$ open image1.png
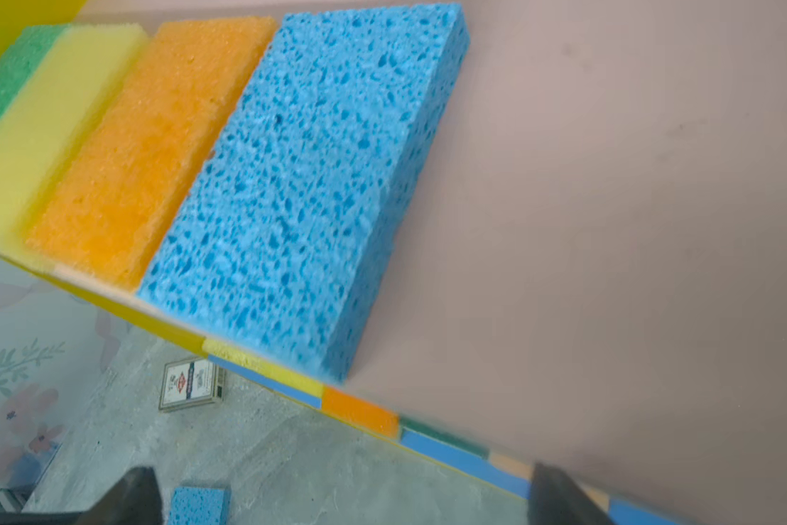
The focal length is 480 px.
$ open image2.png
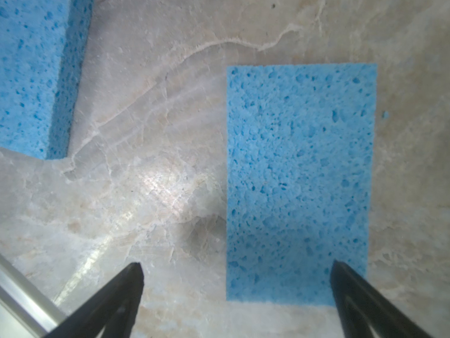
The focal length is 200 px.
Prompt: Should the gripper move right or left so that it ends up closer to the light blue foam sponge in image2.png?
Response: right

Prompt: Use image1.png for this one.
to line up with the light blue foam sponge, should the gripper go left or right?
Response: left

